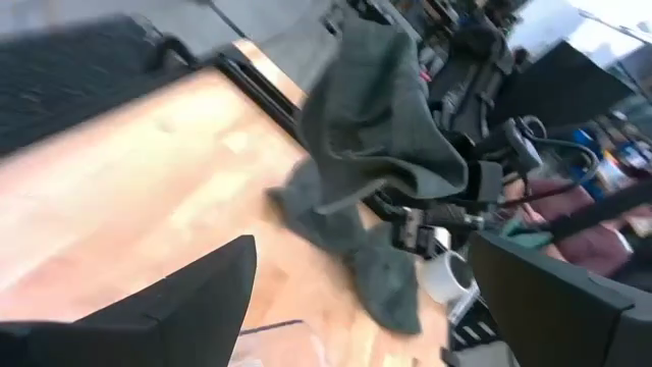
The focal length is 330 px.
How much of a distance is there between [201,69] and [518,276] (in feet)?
2.196

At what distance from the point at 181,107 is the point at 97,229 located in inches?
10.21

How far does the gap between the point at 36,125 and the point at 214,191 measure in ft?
0.731

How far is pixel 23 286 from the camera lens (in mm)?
310

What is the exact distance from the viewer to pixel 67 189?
14.89 inches

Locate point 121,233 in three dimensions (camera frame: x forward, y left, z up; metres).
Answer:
(0.390, 0.247, -0.056)

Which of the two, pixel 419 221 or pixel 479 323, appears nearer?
pixel 419 221

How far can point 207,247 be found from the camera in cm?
45.2

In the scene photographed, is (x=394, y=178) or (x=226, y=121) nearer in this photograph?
(x=394, y=178)

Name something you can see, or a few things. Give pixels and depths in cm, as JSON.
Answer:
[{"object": "white cup", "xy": [445, 280], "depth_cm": 69.8}]

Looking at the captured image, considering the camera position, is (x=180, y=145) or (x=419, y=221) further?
(x=180, y=145)

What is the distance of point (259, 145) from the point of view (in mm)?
632

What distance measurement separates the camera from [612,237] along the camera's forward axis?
5.114ft

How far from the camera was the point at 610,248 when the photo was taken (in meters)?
1.525

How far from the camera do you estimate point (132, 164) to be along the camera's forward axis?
44.6 centimetres

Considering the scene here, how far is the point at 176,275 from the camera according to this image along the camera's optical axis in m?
0.076

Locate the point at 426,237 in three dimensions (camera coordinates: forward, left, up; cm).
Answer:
(41.4, -12.3, -6.3)

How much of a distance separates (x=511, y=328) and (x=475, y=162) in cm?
32.4
